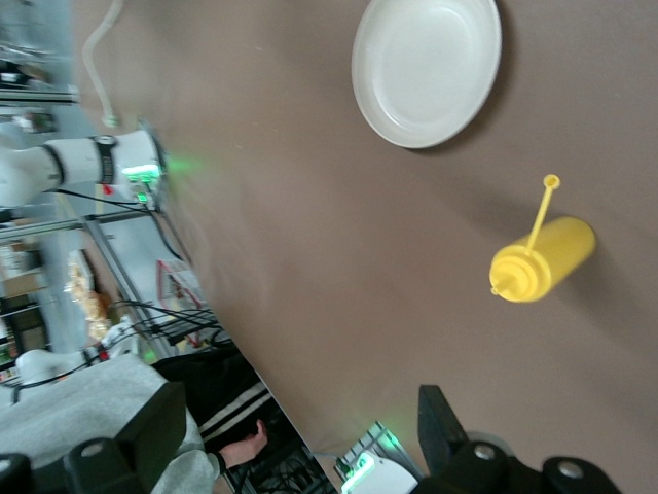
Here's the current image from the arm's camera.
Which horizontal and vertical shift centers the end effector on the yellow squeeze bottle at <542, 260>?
Right 17.7 cm; up 3.3 cm.

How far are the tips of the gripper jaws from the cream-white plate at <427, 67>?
44.0 cm.

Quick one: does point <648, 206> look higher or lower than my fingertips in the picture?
Higher.

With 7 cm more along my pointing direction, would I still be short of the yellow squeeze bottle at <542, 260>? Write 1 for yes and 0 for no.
1

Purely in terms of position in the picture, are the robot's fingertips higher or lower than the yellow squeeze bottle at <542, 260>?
Lower.

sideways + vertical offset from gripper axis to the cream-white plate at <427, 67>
Right 13.0 cm; up 24.1 cm.

